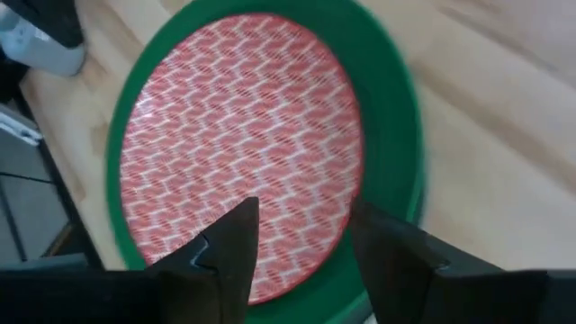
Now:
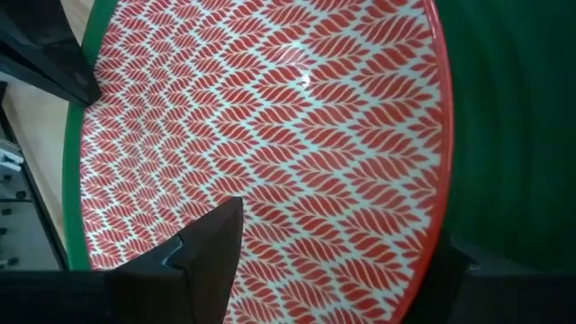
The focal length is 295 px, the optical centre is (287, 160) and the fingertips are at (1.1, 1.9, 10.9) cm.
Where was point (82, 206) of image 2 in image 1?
[121, 184]
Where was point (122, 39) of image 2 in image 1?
[169, 73]
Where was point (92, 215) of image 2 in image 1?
[129, 191]
